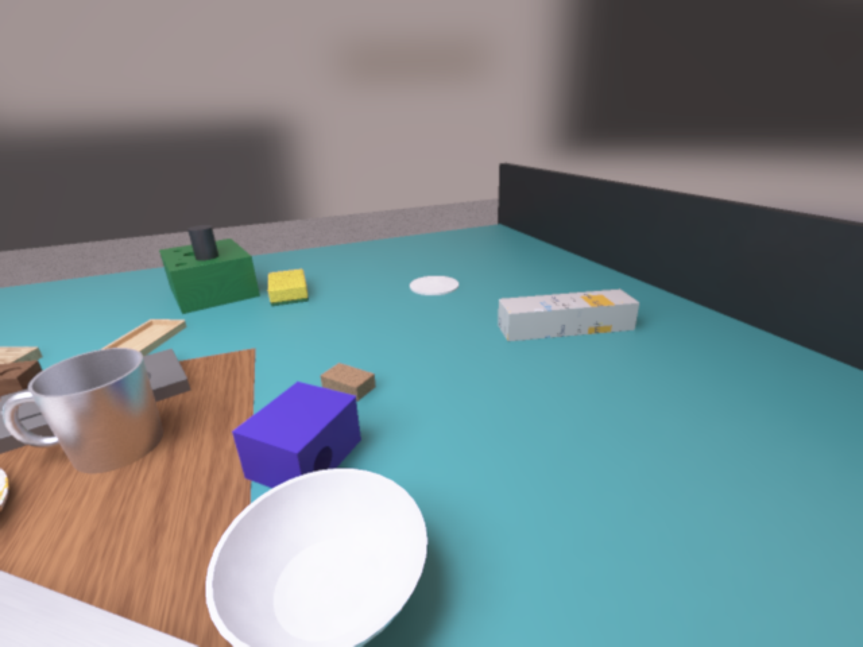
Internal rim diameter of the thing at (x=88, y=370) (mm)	79 millimeters
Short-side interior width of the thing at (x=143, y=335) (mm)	49 millimeters
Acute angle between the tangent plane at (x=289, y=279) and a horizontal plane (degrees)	0°
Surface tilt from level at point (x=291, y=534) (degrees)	45°
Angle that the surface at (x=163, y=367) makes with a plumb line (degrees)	90°
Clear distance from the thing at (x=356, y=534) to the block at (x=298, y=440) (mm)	16 millimeters
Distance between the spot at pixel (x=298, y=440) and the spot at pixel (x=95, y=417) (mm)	179 millimeters
